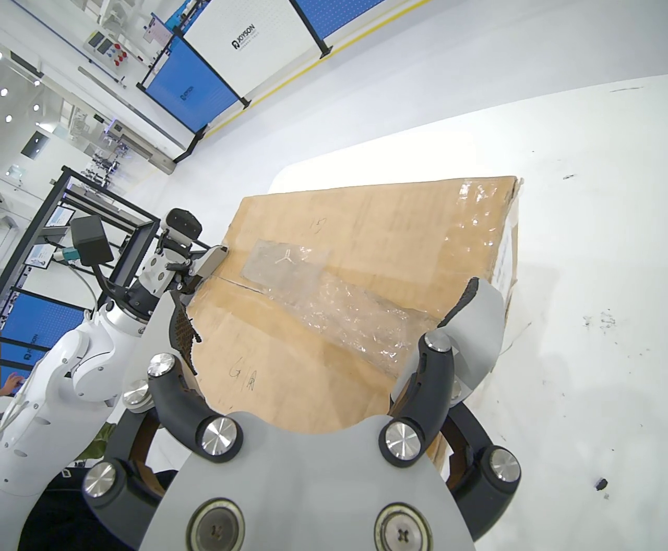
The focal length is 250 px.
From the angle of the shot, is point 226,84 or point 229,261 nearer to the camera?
point 229,261

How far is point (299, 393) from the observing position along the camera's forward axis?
0.545 ft

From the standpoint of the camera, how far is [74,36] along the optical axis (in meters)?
2.633

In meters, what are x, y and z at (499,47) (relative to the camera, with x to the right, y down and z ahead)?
(1.008, -1.208, 1.196)

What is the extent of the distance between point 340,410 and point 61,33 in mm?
4724

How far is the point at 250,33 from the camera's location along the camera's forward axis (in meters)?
2.492

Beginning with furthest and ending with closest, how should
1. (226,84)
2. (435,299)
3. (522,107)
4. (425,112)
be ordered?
(226,84) > (425,112) > (522,107) > (435,299)

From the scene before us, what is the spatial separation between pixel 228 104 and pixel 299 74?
1189mm

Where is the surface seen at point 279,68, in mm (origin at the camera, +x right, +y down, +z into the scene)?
(-389, -2324, 2770)

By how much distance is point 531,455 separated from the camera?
0.196 metres

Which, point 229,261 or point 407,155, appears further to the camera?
point 407,155

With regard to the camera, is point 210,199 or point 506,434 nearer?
point 506,434

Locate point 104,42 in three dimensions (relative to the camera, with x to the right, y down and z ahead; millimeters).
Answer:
(-2527, -2813, 2811)

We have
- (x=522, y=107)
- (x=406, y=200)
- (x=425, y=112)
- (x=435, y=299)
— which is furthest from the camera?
(x=425, y=112)

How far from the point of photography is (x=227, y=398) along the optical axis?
0.710ft

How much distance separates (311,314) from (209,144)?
162.68 inches

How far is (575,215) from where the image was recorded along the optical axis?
24.2 centimetres

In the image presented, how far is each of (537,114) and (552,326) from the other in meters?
0.288

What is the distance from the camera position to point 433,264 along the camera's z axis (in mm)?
145

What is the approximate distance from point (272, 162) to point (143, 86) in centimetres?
275.2

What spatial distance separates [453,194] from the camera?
16.4 centimetres

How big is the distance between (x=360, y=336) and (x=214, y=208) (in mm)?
2647

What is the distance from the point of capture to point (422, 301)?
5.45 inches
